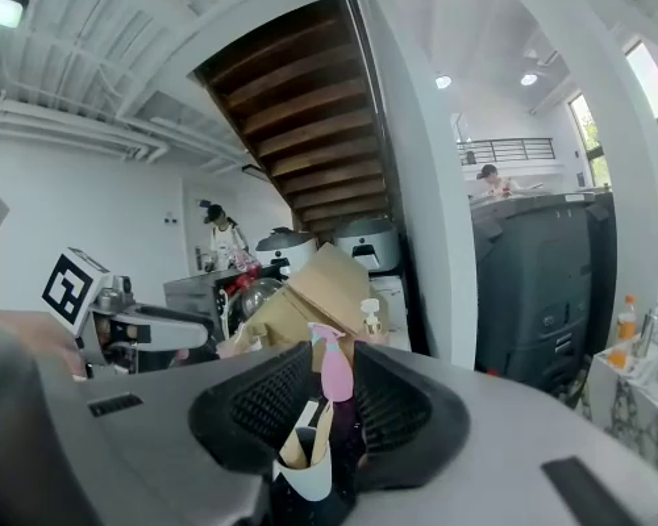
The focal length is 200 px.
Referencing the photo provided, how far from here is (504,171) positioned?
4.57m

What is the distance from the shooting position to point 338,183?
7.158 ft

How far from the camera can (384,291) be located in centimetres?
112.9

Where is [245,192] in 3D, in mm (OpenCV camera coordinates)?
(-1551, -1270, 3362)

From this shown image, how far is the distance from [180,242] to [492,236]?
3.07 metres

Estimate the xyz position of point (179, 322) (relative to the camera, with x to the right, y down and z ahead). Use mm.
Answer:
(-168, 71, 194)

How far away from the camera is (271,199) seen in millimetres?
3954

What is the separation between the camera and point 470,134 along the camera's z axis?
15.191 ft

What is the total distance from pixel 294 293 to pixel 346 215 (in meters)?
2.14

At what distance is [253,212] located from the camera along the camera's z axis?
354.5 centimetres

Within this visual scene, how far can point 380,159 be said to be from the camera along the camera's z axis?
183.0 cm

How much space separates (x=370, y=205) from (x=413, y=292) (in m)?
1.18

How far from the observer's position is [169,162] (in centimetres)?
203.2

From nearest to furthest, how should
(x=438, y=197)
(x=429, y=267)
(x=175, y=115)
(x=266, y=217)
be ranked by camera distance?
(x=438, y=197) < (x=429, y=267) < (x=175, y=115) < (x=266, y=217)

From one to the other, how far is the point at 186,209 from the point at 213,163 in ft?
2.58

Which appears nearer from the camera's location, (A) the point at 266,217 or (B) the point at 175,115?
(B) the point at 175,115

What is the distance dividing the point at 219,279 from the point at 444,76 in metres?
6.34

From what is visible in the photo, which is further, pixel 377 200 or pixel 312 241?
pixel 377 200

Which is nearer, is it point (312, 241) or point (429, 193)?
point (429, 193)

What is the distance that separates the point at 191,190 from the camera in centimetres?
239.7

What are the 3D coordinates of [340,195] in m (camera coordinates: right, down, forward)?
(0.134, -0.815, 2.295)

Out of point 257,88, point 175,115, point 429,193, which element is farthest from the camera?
point 175,115

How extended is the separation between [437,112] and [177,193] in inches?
116.81
